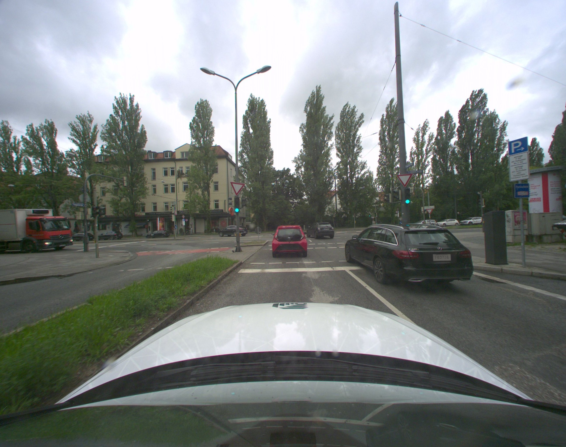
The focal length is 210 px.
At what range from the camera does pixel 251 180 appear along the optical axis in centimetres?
4706

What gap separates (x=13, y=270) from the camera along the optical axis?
8471 millimetres

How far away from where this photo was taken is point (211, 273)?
216 inches

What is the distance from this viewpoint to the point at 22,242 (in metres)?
18.4

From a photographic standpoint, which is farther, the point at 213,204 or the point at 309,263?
the point at 213,204

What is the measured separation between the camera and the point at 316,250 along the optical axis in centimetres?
1166

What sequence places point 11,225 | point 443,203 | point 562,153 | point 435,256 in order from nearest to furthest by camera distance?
point 435,256 < point 562,153 < point 11,225 < point 443,203

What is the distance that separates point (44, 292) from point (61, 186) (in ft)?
170

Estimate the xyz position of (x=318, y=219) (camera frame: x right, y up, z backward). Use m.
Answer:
(6.37, 0.46, -43.22)

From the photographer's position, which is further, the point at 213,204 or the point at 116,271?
the point at 213,204

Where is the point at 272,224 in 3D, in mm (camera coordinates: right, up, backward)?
(-3675, -415, -52324)

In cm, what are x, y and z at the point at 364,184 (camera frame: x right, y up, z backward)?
(1715, 831, -4661)

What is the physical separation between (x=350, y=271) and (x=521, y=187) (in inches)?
219

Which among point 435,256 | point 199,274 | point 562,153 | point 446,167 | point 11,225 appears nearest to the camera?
point 435,256

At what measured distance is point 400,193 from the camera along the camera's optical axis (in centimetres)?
4714

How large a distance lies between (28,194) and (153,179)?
846 inches

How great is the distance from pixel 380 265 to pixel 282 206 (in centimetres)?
4492

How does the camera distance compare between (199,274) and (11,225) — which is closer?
(199,274)

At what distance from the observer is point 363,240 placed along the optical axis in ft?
22.2

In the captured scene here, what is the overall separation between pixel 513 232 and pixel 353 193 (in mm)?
39868

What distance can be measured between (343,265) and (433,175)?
58.2 metres

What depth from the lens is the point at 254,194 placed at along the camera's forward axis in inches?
1626

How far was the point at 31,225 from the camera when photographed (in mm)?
17901
